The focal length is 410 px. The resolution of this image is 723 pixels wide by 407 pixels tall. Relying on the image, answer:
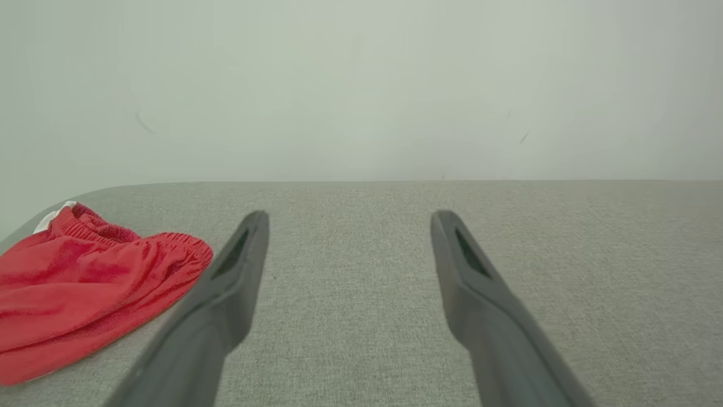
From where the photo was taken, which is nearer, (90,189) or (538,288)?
(538,288)

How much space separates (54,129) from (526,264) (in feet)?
2.035

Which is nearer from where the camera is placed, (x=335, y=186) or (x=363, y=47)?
(x=335, y=186)

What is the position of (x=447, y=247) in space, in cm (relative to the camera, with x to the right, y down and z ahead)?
(1.9, 1.0, 9.5)

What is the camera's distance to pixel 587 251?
0.339m

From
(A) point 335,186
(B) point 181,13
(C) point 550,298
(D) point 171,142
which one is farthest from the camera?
(D) point 171,142

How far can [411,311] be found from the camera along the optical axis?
0.898 feet

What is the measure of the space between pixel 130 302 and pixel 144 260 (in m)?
0.028

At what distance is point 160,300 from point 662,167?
2.379ft

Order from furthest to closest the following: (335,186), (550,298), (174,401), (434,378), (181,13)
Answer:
(181,13) → (335,186) → (550,298) → (434,378) → (174,401)

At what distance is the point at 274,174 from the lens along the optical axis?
23.87 inches

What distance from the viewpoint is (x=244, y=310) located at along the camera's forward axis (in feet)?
0.276

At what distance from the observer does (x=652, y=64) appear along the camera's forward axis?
57.9cm

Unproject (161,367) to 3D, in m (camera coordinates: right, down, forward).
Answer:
(-0.032, 0.026, 0.064)

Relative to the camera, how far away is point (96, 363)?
233mm

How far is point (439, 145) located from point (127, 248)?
448 mm

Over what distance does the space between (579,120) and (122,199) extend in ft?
2.010

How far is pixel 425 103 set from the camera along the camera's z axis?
1.902ft

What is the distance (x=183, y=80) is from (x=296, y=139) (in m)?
0.172

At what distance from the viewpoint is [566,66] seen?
1.879 feet

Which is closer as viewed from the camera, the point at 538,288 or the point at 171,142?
the point at 538,288

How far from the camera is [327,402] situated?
0.220 m

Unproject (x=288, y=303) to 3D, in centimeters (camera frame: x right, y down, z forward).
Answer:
(-5.0, 6.7, 27.8)
